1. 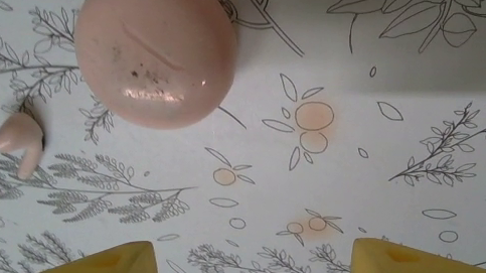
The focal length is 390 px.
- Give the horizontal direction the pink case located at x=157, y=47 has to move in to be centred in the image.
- right
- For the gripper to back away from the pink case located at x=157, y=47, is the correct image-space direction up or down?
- down
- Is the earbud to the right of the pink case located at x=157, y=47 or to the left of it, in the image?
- left
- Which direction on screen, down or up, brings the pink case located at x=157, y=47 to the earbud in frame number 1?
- down
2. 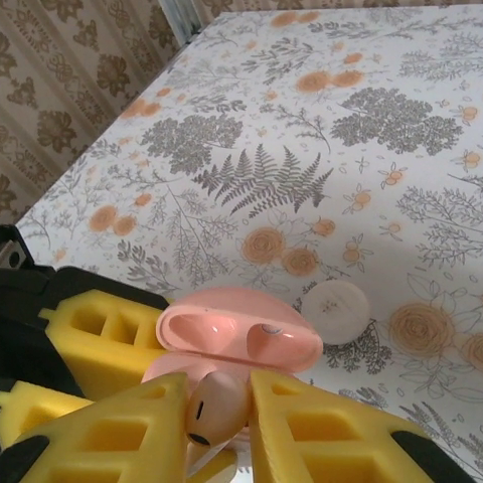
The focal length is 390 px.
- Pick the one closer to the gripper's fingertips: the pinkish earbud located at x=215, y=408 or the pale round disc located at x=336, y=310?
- the pinkish earbud
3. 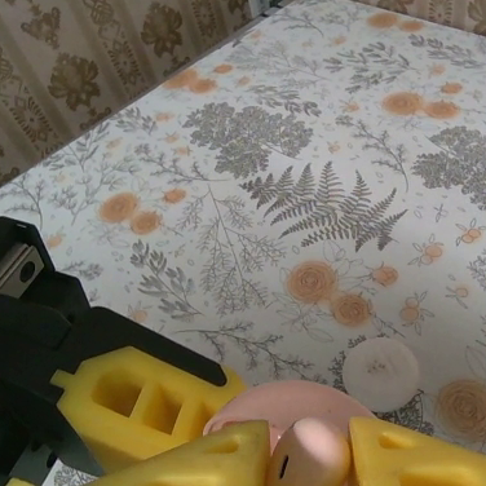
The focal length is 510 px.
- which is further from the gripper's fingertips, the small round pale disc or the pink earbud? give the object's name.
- the small round pale disc
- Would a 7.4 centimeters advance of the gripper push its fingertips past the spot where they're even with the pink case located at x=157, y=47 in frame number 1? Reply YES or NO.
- YES
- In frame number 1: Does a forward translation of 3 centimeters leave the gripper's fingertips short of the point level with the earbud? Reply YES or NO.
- YES
